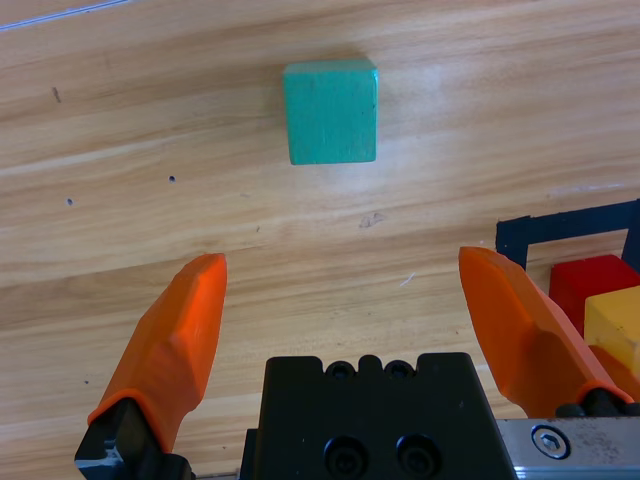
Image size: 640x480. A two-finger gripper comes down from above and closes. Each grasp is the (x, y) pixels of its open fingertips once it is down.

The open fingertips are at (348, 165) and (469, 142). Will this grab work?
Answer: No

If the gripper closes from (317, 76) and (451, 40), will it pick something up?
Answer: No

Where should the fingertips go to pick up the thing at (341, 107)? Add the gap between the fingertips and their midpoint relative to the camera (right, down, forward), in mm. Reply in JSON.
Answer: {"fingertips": [[269, 106], [392, 103]], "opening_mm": 62, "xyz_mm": [6, -69, 198]}

